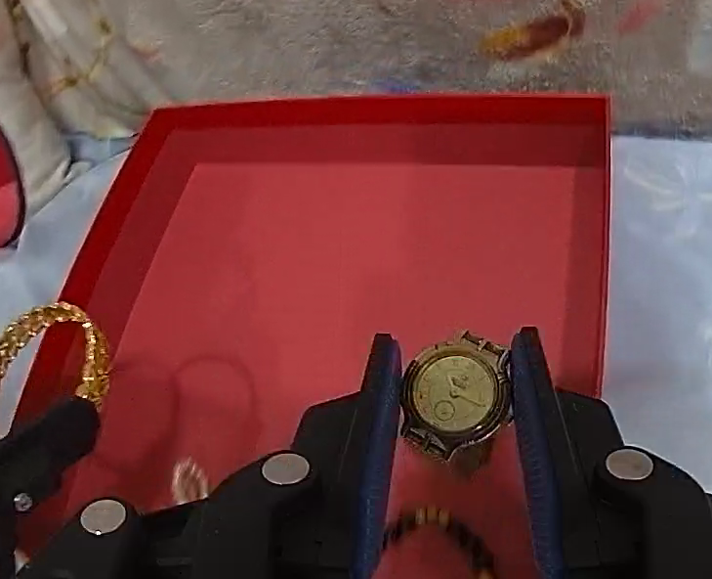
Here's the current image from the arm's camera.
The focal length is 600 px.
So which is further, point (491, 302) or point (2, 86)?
point (2, 86)

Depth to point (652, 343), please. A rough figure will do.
about 22 centimetres

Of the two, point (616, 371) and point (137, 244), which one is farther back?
point (137, 244)

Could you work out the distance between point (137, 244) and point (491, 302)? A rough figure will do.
about 19 centimetres

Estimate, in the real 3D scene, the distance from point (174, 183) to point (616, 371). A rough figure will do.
about 26 centimetres

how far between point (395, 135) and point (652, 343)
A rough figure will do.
about 15 centimetres

